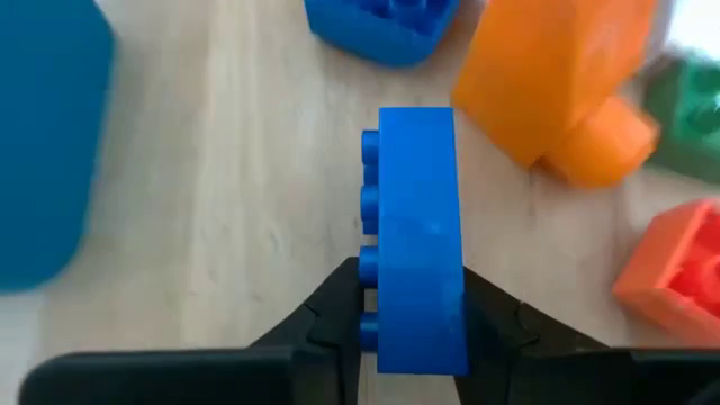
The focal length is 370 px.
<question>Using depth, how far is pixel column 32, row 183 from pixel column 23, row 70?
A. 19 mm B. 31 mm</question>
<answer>B</answer>
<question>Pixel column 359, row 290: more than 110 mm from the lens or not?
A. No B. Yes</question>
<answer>A</answer>
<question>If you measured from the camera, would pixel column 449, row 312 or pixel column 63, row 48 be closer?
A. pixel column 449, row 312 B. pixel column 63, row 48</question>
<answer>A</answer>
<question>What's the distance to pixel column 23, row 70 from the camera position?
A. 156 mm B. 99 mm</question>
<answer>B</answer>
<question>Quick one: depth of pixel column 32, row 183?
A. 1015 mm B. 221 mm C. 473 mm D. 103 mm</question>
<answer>D</answer>
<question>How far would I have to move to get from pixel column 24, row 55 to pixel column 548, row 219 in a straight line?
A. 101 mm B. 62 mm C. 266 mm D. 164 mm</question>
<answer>D</answer>
